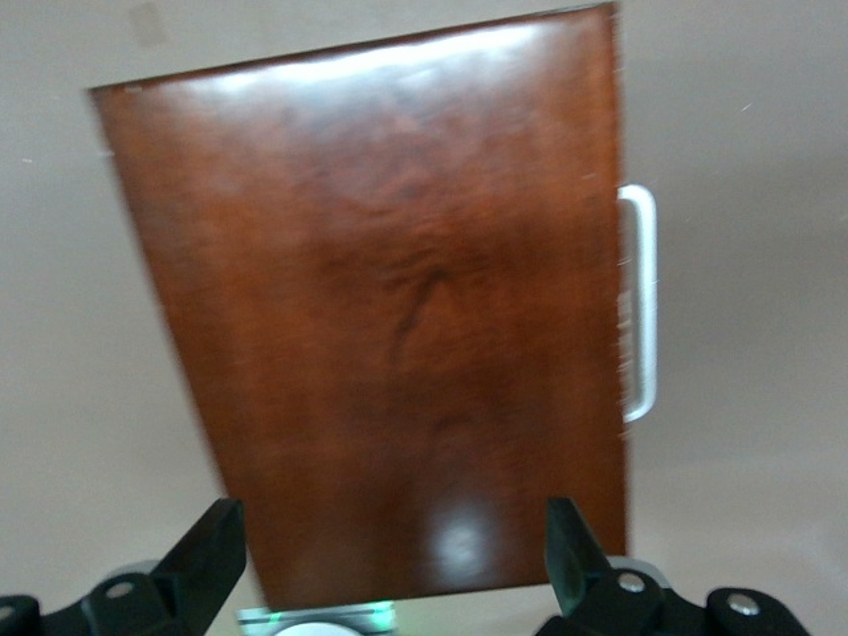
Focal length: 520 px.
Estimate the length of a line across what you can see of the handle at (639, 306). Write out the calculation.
Physical size ≈ 23.6 cm
Edge pixels: (637, 185), (642, 415)
Size in pixels = √((642 − 637)² + (415 − 185)²) = 230 px
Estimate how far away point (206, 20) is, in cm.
42.3
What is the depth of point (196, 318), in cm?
28.6
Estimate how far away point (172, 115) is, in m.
0.252
